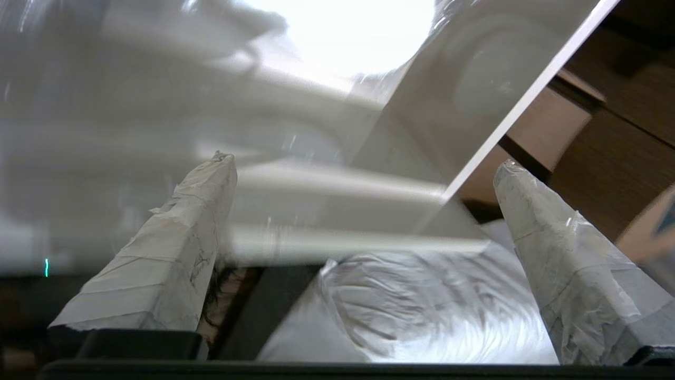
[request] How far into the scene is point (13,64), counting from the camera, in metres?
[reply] 0.209
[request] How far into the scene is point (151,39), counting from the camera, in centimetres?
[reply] 27.9
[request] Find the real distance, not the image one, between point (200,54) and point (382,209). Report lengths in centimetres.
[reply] 21.4
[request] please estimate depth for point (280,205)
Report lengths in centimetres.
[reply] 24.3
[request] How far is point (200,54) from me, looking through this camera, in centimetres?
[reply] 30.4
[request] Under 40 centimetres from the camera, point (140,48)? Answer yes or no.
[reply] yes
